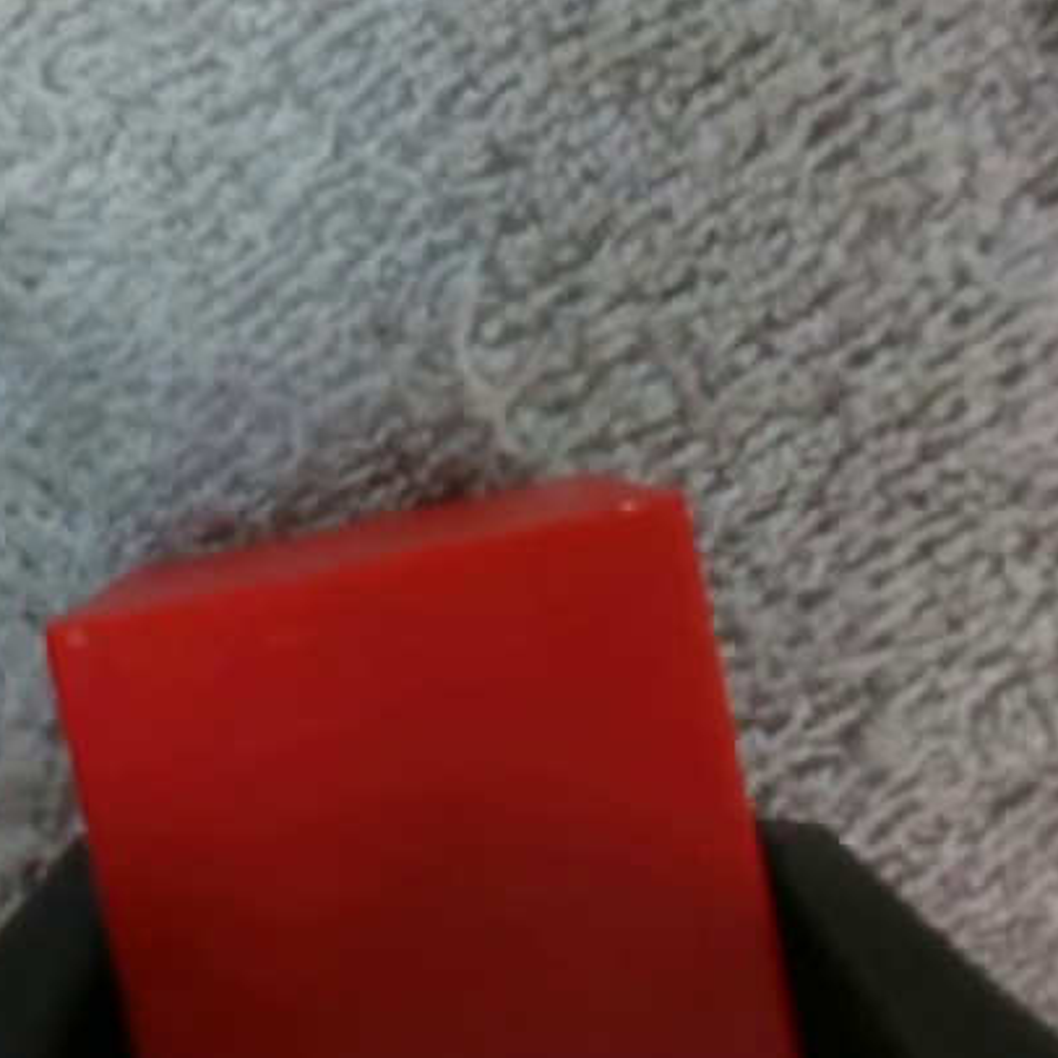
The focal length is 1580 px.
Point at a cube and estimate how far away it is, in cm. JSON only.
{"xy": [418, 811], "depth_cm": 9.1}
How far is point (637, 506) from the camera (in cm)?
9.1
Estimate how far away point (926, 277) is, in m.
0.12
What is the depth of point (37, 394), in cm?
12.4
